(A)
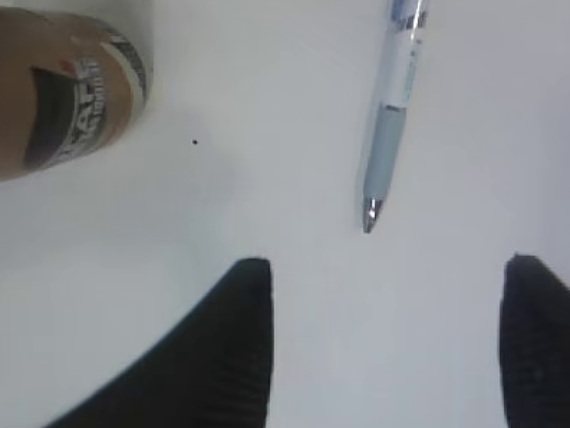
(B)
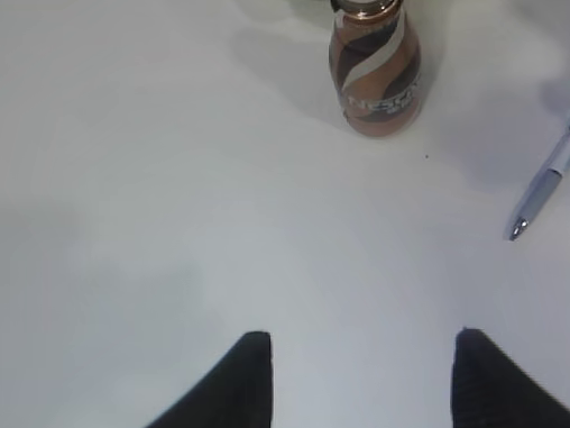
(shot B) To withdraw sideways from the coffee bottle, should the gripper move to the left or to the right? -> Left.
